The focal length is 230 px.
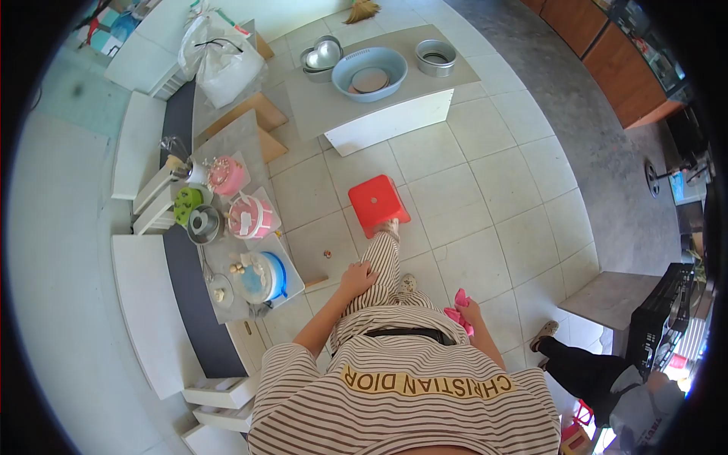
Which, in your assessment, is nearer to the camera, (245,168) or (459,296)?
(459,296)

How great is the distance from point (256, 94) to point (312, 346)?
127.7cm

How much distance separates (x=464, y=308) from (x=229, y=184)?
1.059m

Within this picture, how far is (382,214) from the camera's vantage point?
113.1 cm

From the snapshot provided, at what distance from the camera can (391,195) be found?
43.14 inches

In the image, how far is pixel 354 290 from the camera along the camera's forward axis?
20.81 inches

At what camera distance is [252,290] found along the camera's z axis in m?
0.808

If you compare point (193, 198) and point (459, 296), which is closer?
point (459, 296)

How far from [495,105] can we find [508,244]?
3.022ft

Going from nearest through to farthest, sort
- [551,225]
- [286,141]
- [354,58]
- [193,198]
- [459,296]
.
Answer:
1. [459,296]
2. [354,58]
3. [193,198]
4. [551,225]
5. [286,141]

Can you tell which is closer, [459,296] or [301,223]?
[459,296]

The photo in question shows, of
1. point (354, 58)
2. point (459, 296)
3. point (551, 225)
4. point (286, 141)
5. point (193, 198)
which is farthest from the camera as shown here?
point (286, 141)

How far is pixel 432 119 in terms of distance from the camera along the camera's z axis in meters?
1.207

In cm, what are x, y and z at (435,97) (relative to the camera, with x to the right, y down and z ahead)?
(35.7, -69.7, 98.8)

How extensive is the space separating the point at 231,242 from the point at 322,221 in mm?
584

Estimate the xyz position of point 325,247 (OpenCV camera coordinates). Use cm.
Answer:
(-23.4, 7.3, 137.6)

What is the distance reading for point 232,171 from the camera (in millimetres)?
902

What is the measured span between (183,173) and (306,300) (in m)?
1.040

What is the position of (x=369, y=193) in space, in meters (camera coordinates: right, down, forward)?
(0.021, -0.198, 1.096)

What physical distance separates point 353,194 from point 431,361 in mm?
929

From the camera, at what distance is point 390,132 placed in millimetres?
1243

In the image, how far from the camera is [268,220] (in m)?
0.903

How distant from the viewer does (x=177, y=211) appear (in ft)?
3.070
